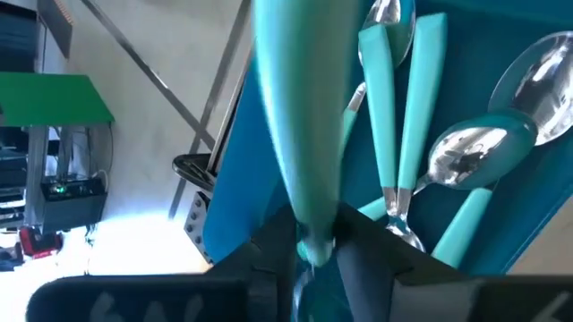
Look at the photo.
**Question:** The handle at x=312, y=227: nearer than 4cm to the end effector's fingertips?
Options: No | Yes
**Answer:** Yes

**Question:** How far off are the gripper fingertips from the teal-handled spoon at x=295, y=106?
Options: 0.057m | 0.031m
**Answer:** 0.057m

